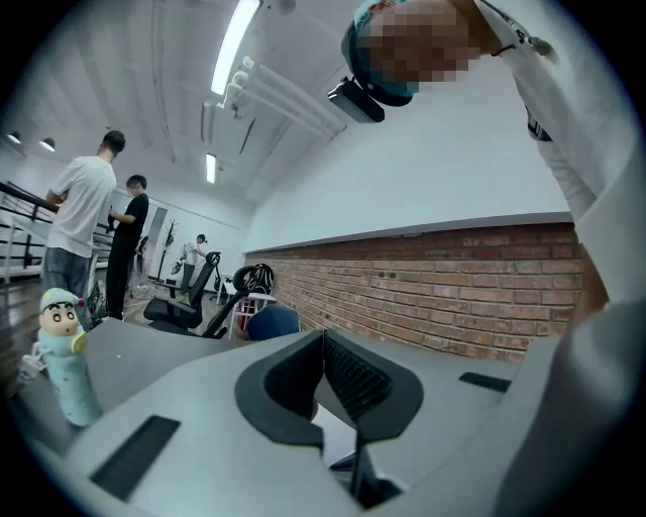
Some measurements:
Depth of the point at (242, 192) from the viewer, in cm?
around 426.0 cm
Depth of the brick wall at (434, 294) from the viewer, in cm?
around 62.6 cm
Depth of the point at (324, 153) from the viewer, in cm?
around 171.1 cm
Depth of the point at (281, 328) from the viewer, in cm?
around 115.6 cm
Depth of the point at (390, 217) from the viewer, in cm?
around 78.7 cm
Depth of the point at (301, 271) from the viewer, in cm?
around 163.6 cm
